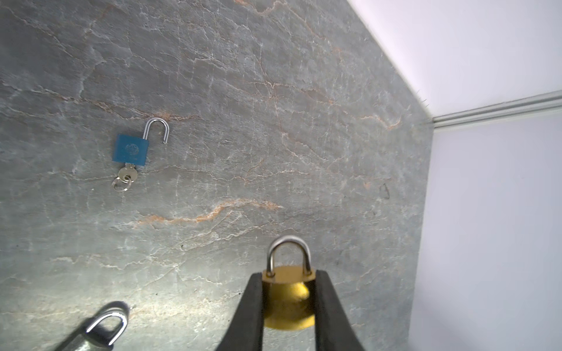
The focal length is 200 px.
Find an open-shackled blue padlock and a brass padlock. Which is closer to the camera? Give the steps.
Open-shackled blue padlock: pixel (131, 146), depth ≈ 18.5 cm
Brass padlock: pixel (287, 282), depth ≈ 8.3 cm
Comparison: 8.3 < 18.5
Closer to the camera: brass padlock
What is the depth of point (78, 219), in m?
0.17
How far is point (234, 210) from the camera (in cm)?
25.2
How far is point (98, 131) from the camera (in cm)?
18.0
